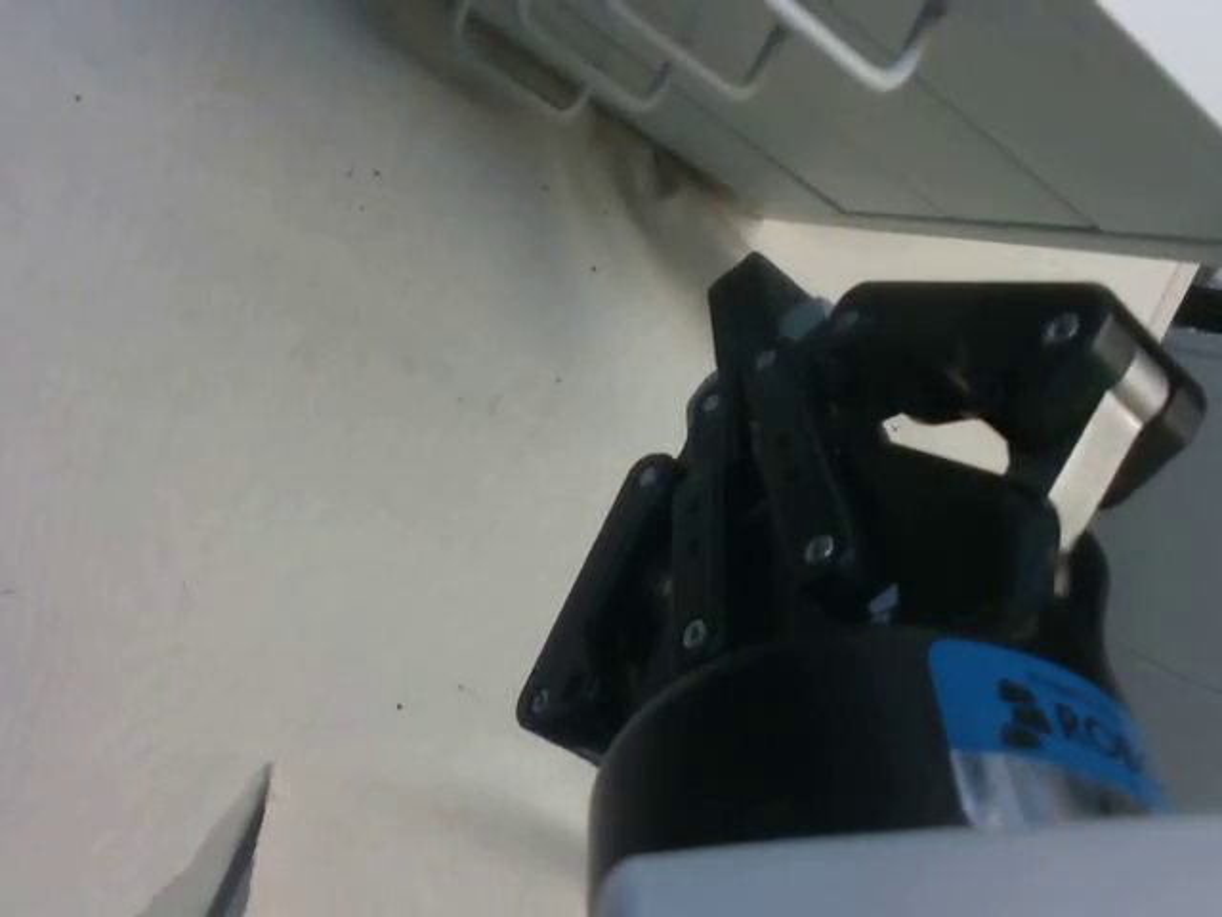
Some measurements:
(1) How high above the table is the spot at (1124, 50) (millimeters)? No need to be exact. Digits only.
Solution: 337
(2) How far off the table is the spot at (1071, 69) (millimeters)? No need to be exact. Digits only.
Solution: 316
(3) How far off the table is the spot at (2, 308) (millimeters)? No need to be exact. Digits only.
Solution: 0
